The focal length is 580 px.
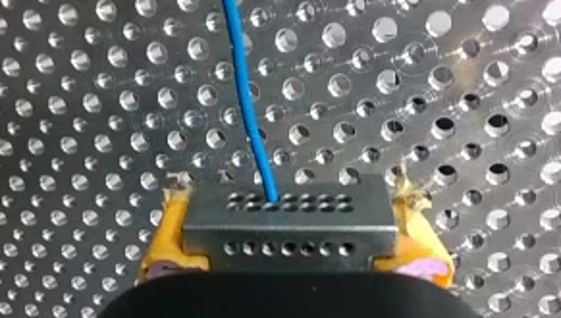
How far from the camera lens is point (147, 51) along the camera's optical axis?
0.259m

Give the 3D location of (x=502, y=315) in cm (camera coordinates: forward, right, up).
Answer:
(26.3, 10.2, -7.2)

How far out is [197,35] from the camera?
0.251 m

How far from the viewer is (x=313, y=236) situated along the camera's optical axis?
0.387 ft

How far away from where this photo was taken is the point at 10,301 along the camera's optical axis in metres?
0.340

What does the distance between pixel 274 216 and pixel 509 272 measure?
17.3 cm

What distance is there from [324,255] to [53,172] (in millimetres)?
217

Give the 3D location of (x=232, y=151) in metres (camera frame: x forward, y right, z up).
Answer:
(0.268, -0.022, 0.004)

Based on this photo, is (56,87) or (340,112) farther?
(56,87)

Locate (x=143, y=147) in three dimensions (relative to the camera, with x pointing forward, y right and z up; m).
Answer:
(0.279, -0.065, 0.005)

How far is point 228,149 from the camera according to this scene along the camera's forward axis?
26.8 cm

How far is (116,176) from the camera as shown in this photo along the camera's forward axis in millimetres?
291

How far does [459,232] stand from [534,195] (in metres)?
0.035

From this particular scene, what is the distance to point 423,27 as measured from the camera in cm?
22.6

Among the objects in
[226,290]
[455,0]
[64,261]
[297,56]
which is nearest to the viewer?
[226,290]

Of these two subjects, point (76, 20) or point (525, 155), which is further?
point (76, 20)

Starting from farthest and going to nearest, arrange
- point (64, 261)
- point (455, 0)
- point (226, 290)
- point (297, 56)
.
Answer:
1. point (64, 261)
2. point (297, 56)
3. point (455, 0)
4. point (226, 290)

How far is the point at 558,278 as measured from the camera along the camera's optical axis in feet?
0.813

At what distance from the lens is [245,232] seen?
12.0cm

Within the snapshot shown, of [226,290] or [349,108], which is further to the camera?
[349,108]

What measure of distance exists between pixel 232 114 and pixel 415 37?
86 mm

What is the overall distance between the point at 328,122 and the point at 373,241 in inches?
5.41
